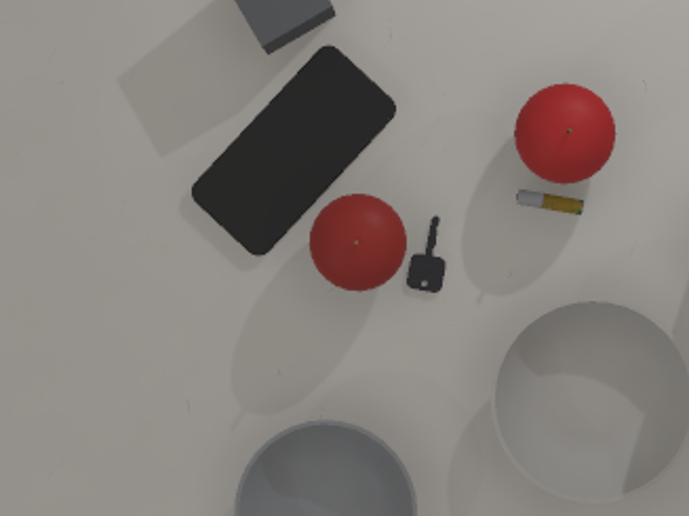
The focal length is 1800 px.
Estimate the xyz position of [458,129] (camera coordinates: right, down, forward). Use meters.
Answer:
(0.078, -0.087, 1.222)

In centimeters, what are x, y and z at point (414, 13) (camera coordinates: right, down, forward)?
(4.8, -16.7, 122.3)

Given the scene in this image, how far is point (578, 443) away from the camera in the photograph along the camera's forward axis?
3.995 feet

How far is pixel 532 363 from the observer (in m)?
1.213

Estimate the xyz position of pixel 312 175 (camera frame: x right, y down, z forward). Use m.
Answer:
(-0.021, -0.056, 1.218)

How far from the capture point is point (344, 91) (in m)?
1.217

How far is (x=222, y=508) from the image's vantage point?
1232 mm

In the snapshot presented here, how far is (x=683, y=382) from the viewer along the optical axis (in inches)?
46.93

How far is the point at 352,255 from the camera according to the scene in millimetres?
1167

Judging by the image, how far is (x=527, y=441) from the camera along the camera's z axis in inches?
47.58

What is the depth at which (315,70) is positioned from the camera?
3.994 feet

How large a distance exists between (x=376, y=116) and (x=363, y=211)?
80 mm

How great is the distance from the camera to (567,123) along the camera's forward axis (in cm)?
115.8
